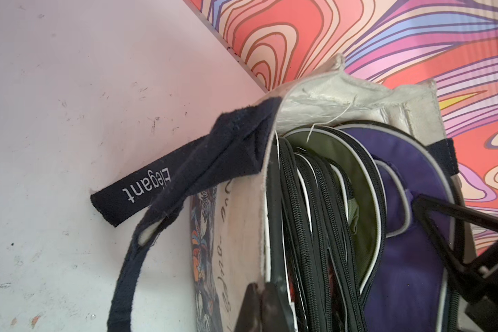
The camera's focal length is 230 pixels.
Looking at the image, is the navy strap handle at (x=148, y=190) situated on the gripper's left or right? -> I'd say left.
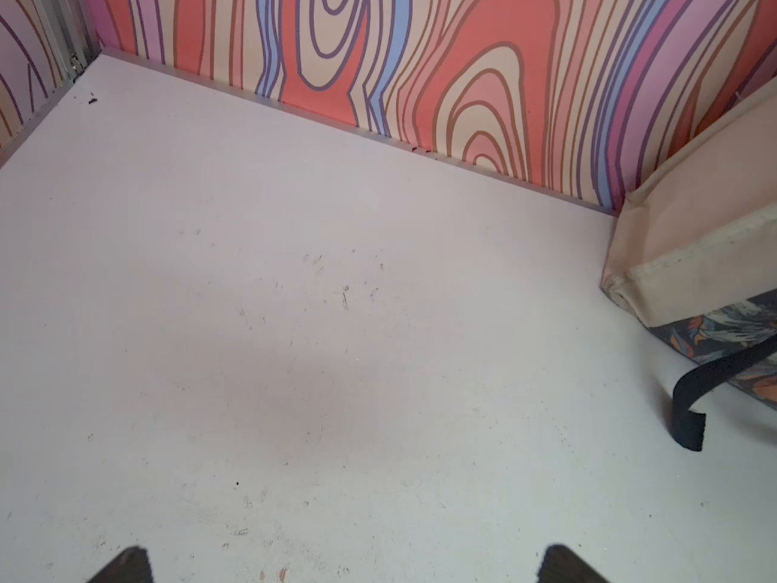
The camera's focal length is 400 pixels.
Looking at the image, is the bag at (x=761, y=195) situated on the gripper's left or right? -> I'd say right.
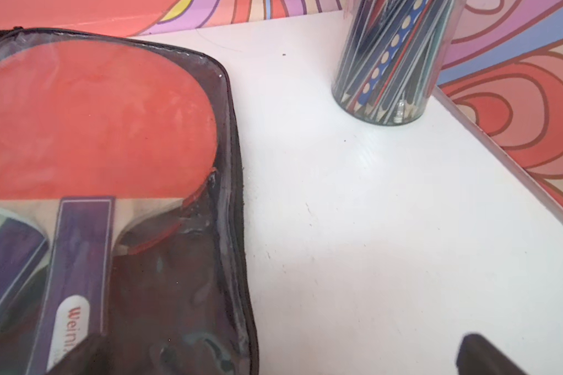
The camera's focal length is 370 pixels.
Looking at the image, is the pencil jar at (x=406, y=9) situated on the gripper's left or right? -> I'd say right.
